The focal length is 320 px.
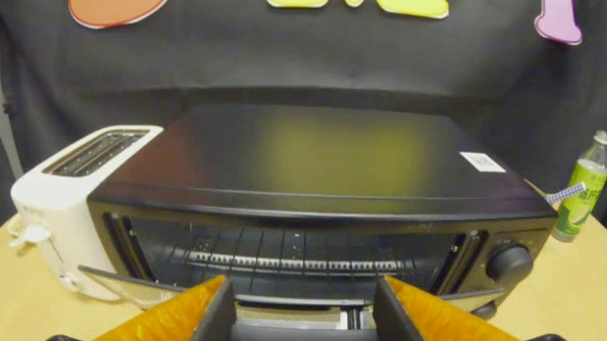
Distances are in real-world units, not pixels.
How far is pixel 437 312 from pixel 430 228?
7.6cm

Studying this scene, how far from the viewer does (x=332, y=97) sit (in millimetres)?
566

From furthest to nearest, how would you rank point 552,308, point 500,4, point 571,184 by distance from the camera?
point 500,4, point 571,184, point 552,308

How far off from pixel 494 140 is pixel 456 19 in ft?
0.991

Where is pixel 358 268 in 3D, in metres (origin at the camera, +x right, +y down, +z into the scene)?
(0.056, 0.117, 0.314)

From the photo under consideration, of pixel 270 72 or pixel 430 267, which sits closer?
pixel 430 267

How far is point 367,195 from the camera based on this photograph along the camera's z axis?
0.193m

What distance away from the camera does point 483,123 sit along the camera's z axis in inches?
23.01

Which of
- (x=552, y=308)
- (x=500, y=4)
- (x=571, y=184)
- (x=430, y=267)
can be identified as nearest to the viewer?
(x=430, y=267)

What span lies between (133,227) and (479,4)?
69.8cm

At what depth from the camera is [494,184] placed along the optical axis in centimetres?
20.6

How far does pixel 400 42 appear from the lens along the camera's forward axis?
0.527 metres

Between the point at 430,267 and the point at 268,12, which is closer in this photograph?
the point at 430,267

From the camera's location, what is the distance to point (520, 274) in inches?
6.90

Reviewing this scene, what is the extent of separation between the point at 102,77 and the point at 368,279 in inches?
25.22

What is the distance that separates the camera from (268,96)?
568 mm

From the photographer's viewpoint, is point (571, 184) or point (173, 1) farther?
point (173, 1)

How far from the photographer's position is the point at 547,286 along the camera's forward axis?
0.308 m

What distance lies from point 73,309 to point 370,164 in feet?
1.239

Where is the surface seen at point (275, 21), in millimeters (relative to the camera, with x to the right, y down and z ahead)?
(-52, -309, 520)

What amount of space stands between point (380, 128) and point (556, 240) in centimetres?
38.0

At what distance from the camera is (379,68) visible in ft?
1.787

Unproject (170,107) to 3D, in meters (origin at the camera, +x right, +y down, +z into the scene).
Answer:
(-0.260, -0.141, 0.578)
